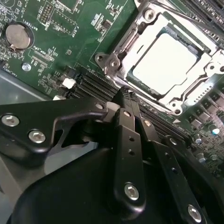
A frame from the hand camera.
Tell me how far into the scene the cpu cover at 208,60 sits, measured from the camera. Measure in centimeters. Maybe 15.4 centimeters.
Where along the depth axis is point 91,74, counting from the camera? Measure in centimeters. It's about 17.0 centimeters away.
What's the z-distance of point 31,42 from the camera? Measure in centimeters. I'd estimate 15.5 centimeters.
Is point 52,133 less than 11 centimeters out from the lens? Yes
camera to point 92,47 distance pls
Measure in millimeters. Estimated at 159 millimeters.
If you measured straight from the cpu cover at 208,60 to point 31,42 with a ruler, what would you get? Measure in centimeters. Estimated: 15.0 centimeters.
